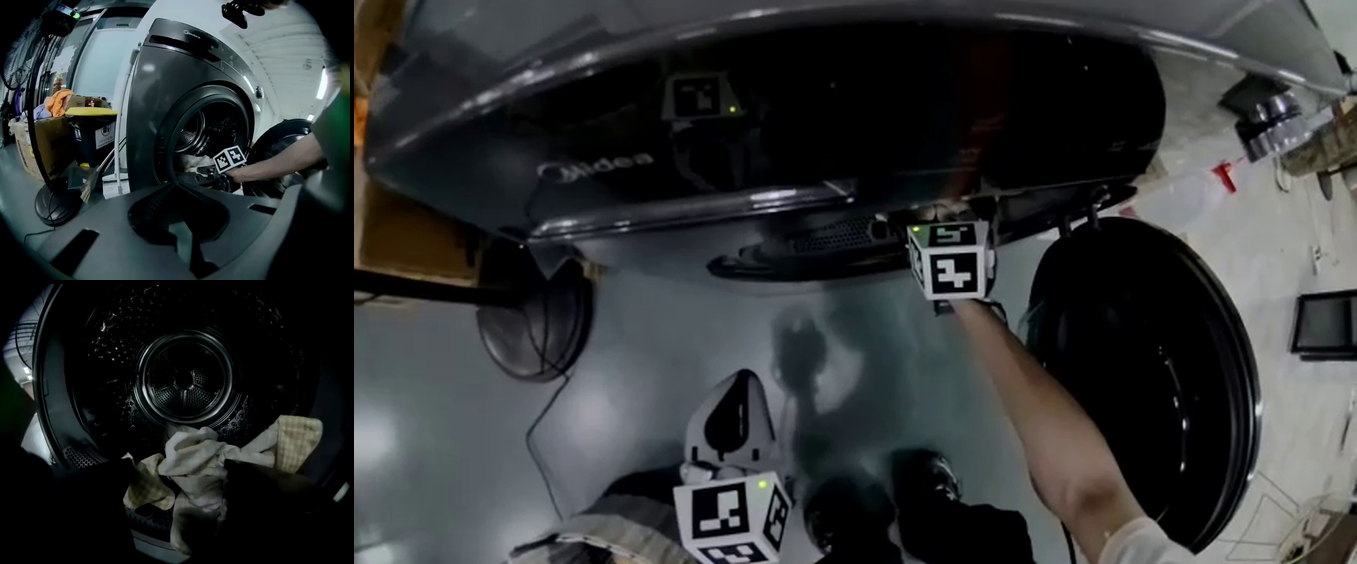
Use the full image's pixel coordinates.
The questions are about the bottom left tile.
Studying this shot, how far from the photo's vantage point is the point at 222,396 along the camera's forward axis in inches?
14.75

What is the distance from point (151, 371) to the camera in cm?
42.0

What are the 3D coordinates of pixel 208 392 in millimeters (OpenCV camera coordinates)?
(173, -143, 409)

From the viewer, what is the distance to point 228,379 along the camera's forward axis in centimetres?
33.8

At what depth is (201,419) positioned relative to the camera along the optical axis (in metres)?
0.435

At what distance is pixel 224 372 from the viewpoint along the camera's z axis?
1.115 ft

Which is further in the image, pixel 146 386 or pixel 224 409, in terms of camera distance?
pixel 146 386

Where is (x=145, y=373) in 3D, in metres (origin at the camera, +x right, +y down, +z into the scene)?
(-0.170, -0.260, 0.415)

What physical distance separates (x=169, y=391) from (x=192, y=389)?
5.08 inches

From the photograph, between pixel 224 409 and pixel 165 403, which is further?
pixel 165 403

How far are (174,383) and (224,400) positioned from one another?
27.9cm

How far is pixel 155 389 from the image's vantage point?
0.455 m

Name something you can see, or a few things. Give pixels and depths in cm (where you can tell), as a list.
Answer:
- machine (186, 377): 42.0 cm
- pale clothes (194, 459)

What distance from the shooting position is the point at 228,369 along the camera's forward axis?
31.9 cm

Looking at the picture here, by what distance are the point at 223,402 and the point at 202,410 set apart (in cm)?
11.2

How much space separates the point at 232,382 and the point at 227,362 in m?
0.102

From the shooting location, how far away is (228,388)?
34.6cm
